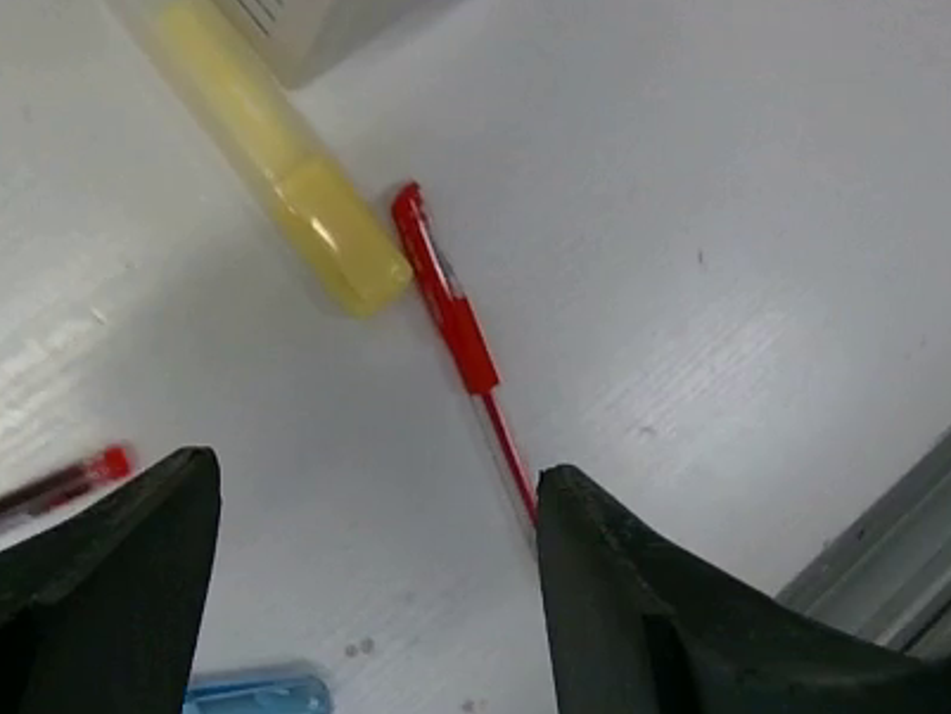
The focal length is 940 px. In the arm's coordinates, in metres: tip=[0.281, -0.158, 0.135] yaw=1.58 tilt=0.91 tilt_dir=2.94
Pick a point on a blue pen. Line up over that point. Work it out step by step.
Blue pen: pixel (259, 712)
Spot straight below the gripper: (280, 425)
Error right in the image ≈ -0.008 m
Error up in the image ≈ -0.081 m
Image right, in the arm's axes = (cos(yaw), sin(yaw)) = (cos(1.58), sin(1.58)) = (-0.009, 1.000)
Image up, in the arm's axes = (-sin(yaw), cos(yaw)) = (-1.000, -0.009)
Move = error right · image right + error up · image up = -0.008 · (-0.009, 1.000) + (-0.081) · (-1.000, -0.009) = (0.081, -0.007) m
Goal = tip + move = (0.281, -0.158) + (0.081, -0.007) = (0.362, -0.165) m
Distance to move = √(0.081² + (-0.007)²) = 0.081 m
Already lined up (within 0.02 m)? 0.081 ≥ 0.02, so no
